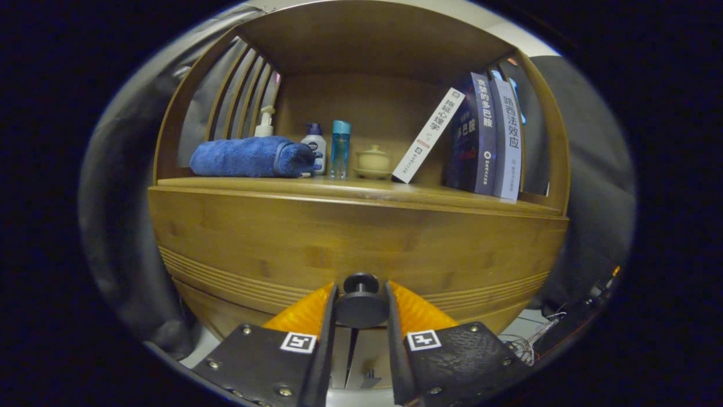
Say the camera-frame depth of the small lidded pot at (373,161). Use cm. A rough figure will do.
39 cm.
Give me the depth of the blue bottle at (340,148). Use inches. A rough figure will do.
Depth: 16 in.
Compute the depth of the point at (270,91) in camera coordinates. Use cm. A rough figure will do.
41 cm from the camera.
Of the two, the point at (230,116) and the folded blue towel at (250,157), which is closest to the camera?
It's the folded blue towel at (250,157).
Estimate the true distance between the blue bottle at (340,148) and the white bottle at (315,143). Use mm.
Around 63 mm, point to point.
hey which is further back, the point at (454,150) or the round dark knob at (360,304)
The point at (454,150) is further.
